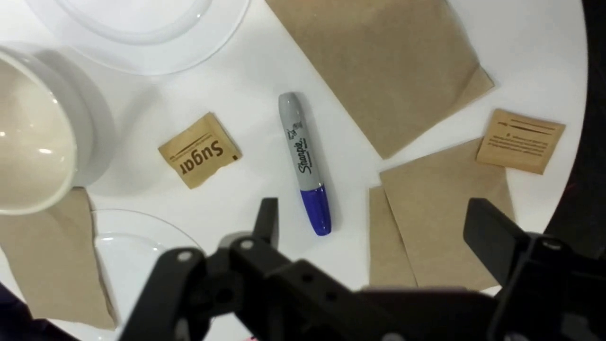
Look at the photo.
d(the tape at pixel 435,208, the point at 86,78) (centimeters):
tape not visible
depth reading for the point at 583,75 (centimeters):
28.1
